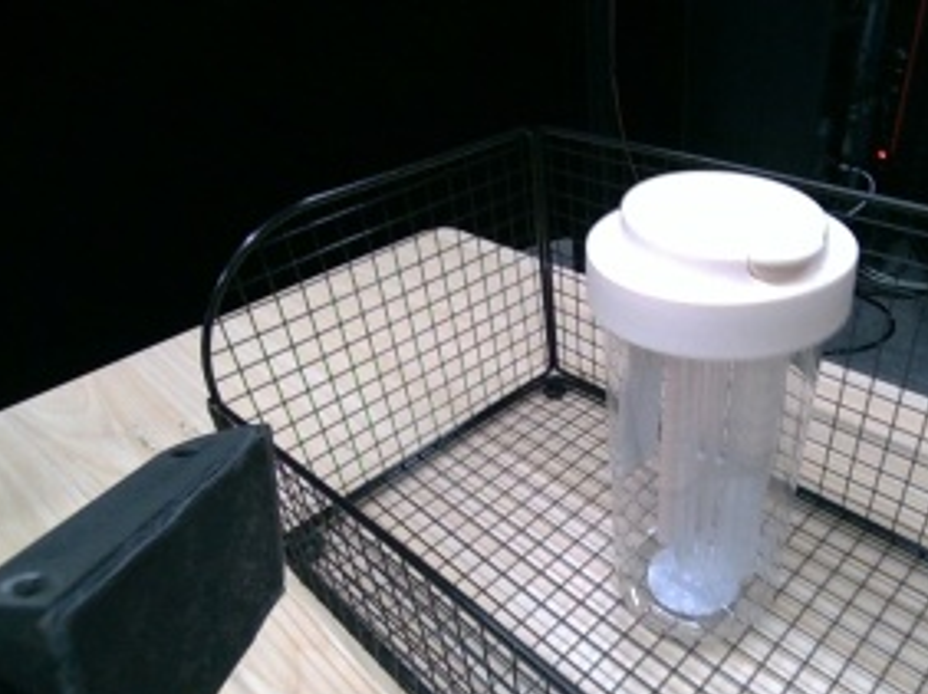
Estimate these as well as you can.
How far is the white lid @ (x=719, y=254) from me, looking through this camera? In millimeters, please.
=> 198 mm
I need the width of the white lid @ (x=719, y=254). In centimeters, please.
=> 7.7 cm
